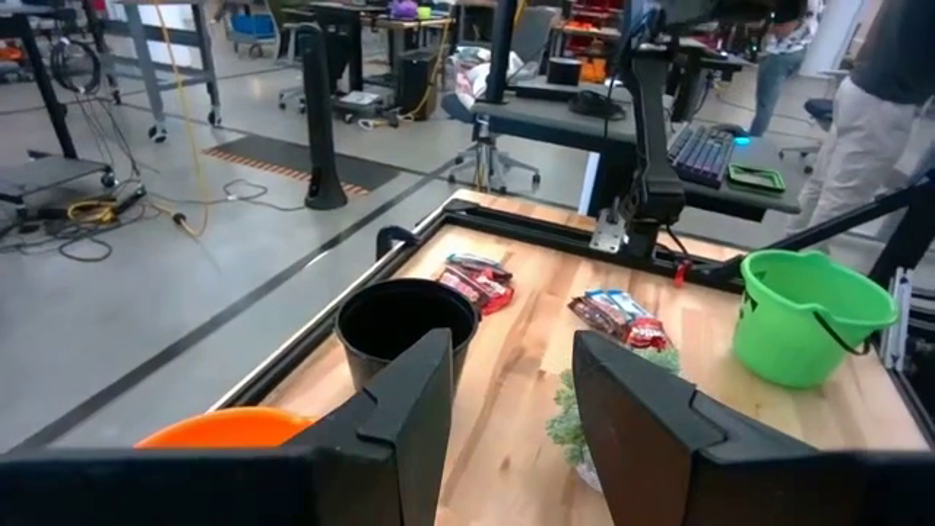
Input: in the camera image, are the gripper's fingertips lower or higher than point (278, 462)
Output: The gripper's fingertips are higher in the camera image.
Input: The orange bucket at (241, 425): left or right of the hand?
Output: The orange bucket at (241, 425) is positioned to the gripper's left.
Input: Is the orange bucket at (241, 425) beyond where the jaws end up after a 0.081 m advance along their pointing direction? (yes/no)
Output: yes
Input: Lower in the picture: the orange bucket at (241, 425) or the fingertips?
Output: The orange bucket at (241, 425) is lower in the picture.
